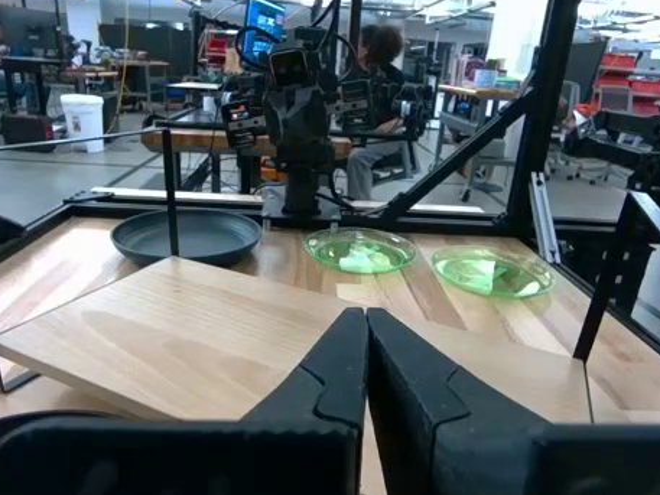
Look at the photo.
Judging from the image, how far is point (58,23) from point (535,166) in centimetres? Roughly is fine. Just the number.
492
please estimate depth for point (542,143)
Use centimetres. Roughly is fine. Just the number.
77
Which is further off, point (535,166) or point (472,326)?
point (535,166)
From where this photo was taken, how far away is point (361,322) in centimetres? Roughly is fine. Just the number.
9
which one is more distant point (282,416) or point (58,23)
point (58,23)
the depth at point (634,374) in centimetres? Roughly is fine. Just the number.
44
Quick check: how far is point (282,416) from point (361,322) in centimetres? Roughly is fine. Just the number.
4
